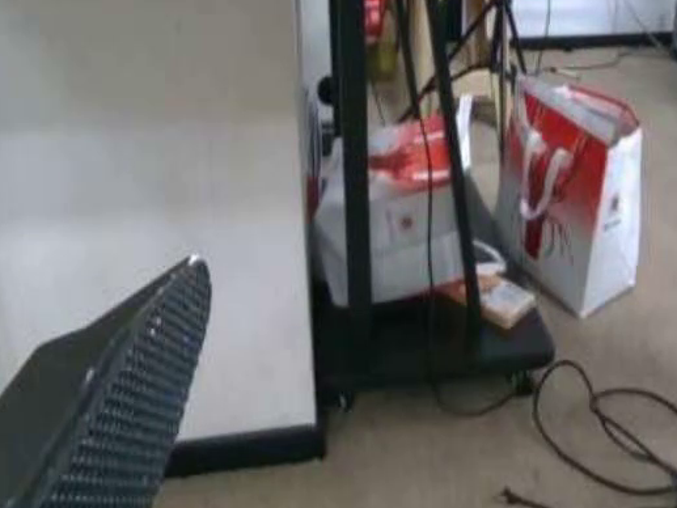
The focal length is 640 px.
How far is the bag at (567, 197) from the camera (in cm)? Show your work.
Real span ≈ 30.4 cm
Edge pixels: (499, 189), (640, 207)
Apparent span = √((640 - 499)² + (207 - 189)²) = 142 px
Depth = focal length × real span / apparent span = 640 × 30.4 / 142 = 137.0 cm
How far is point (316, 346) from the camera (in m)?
1.093
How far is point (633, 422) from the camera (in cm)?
108.2
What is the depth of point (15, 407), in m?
0.080
